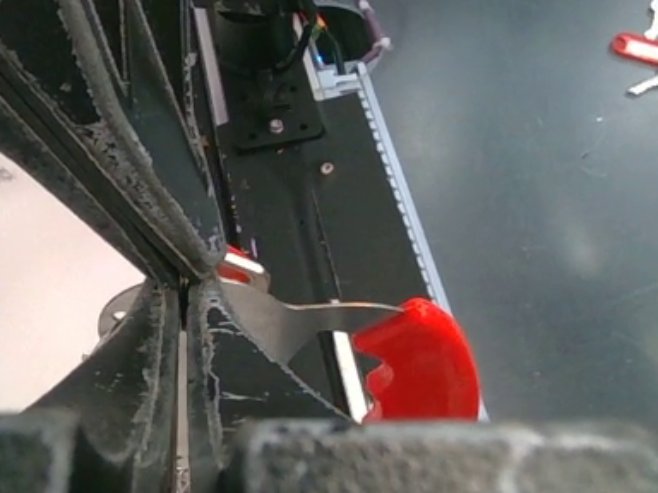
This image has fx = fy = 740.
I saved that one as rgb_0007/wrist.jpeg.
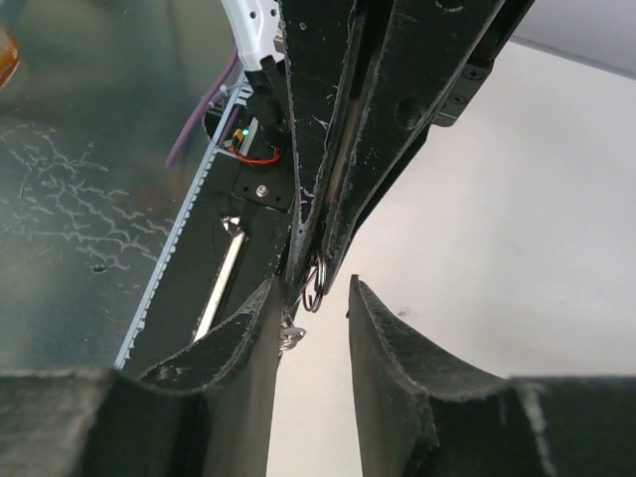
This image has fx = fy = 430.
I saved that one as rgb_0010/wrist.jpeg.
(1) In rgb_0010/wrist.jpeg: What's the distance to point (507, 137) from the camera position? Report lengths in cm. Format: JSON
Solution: {"estimate_cm": 55.7}
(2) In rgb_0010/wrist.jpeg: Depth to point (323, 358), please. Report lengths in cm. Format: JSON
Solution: {"estimate_cm": 46.5}
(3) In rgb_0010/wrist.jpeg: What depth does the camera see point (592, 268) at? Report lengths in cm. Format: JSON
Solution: {"estimate_cm": 51.2}
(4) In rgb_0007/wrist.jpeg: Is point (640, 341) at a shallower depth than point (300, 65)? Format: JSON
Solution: {"estimate": true}
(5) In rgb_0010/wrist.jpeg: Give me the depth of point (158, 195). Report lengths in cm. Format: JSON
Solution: {"estimate_cm": 49.9}
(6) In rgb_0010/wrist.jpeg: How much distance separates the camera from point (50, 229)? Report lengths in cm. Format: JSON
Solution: {"estimate_cm": 47.9}
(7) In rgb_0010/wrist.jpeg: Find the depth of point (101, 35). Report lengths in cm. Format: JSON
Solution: {"estimate_cm": 55.7}
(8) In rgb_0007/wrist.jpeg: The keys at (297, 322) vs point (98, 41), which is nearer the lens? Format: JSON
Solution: {"estimate": "point (98, 41)"}
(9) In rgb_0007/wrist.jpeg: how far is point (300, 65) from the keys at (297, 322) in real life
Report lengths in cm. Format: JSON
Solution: {"estimate_cm": 45.8}
